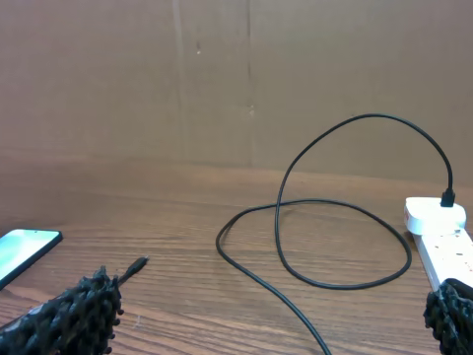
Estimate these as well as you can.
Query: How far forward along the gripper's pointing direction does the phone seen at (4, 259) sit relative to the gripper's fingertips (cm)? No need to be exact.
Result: 23 cm.
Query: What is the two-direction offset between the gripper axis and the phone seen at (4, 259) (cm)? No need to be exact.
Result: 34 cm left, 18 cm down.
